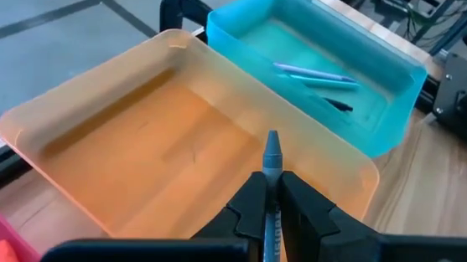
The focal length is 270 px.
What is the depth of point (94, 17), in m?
1.55
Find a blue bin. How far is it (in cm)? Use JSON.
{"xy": [277, 27], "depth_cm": 44.2}
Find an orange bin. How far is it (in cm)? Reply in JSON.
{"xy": [142, 136], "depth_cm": 27.5}
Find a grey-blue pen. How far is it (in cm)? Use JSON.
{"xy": [273, 164], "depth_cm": 10.1}
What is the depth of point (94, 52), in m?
1.40
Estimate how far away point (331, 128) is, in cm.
28.6
